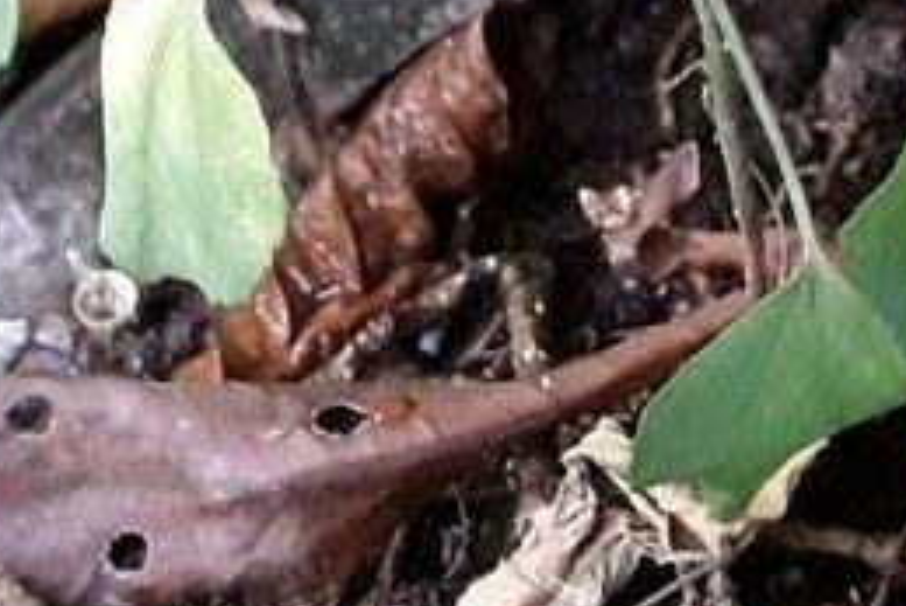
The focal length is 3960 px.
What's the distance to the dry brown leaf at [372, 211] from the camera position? approximately 49.0 cm
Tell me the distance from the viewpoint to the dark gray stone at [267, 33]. approximately 50.4 cm
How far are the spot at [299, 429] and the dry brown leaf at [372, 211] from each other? approximately 4.3 cm
